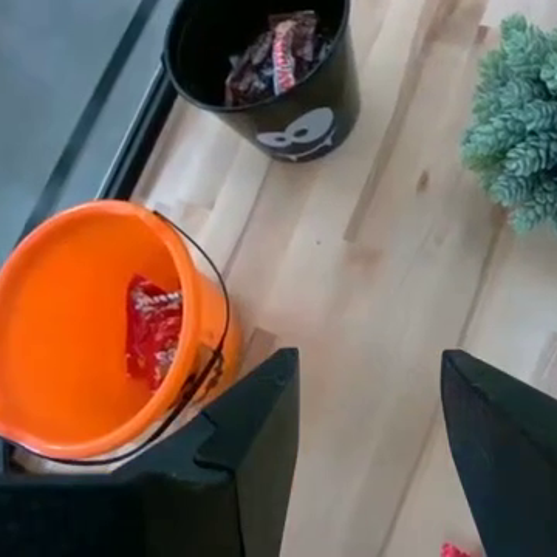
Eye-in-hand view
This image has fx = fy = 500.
- Which half of the picture would contain the smooth orange plastic bucket at (71, 409), right or left, after a flip that keeps the left and right edges where they are?
- Left
- From the camera's view, to sweep the red candy at (155, 307) away from the gripper, do you sweep to the right?
- No
